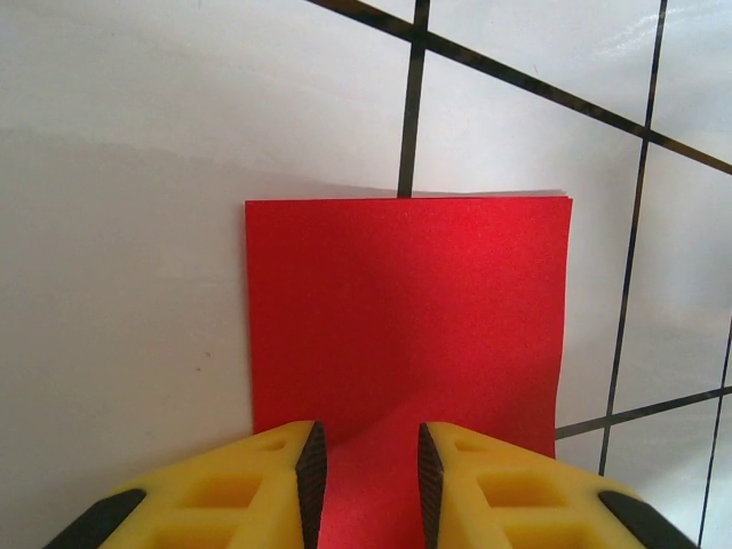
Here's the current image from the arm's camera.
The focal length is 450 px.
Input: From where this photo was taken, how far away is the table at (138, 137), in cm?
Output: 7.1 cm
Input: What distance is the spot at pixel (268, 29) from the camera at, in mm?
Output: 80 mm
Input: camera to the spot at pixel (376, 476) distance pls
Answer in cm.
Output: 10.3 cm
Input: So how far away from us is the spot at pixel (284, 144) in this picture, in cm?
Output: 8.4 cm
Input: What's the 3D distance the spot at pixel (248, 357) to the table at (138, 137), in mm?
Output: 42 mm
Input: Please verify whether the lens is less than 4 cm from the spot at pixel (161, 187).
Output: no
